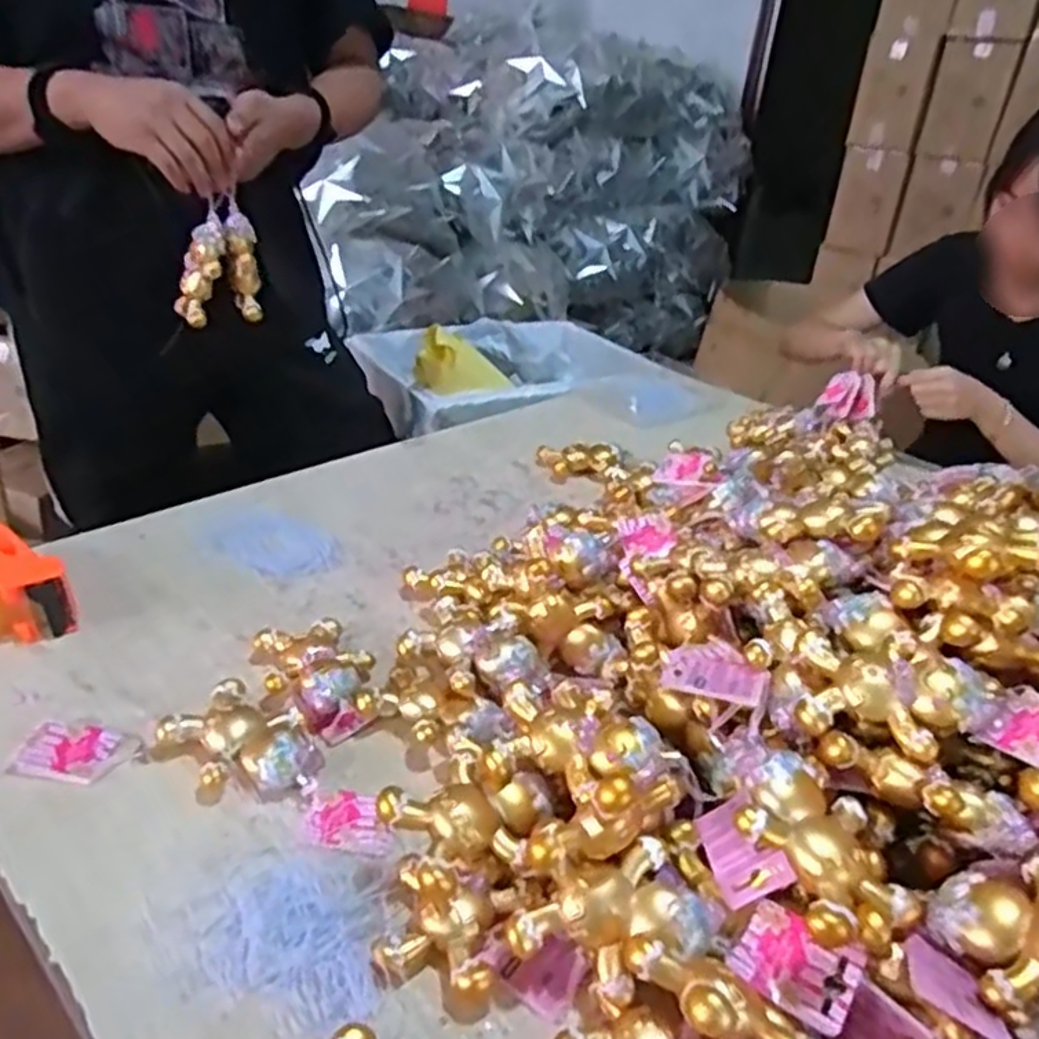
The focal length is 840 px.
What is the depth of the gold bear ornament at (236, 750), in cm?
58.3
